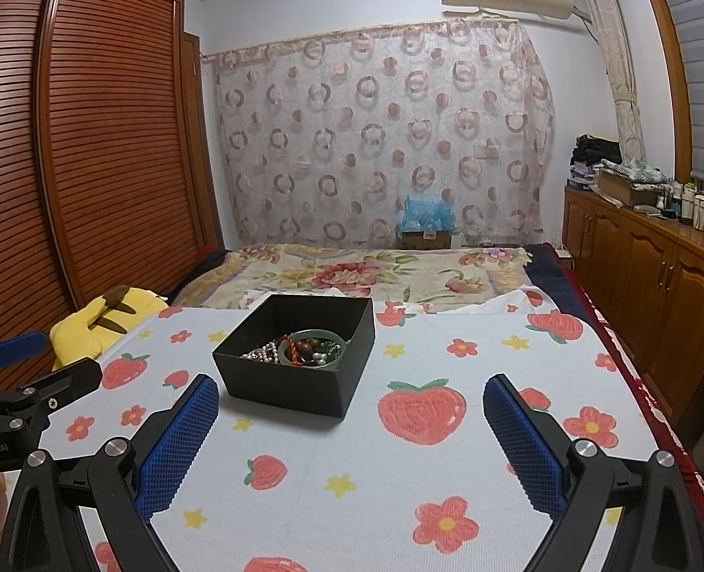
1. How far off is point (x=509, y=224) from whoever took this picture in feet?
I'd estimate 6.4ft.
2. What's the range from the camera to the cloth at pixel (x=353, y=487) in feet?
The camera is 0.7ft from the cloth at pixel (x=353, y=487).
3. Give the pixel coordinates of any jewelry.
(x=308, y=349)
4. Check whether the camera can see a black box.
yes
